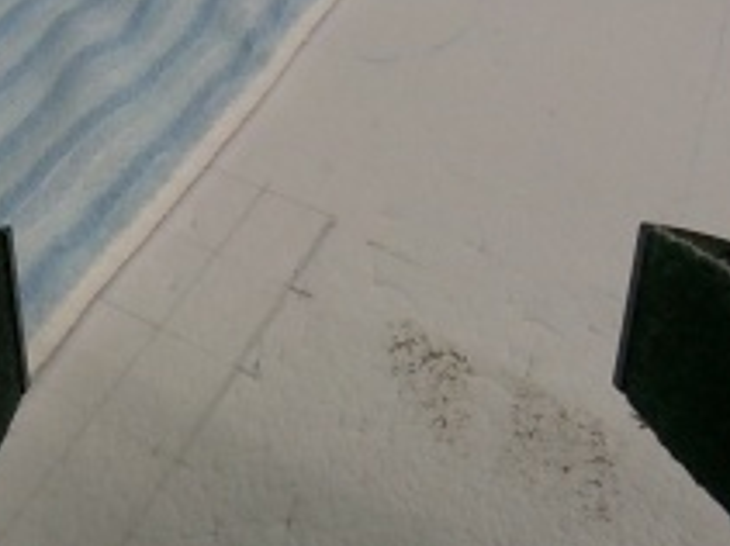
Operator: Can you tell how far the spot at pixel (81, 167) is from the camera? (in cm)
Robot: 18.6 cm
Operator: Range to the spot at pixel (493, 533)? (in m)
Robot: 0.144 m
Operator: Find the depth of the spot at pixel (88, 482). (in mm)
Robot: 138 mm
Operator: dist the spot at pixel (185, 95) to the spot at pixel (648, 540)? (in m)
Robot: 0.154 m
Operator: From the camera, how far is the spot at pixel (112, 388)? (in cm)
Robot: 15.0 cm
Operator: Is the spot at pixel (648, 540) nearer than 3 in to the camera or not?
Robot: no
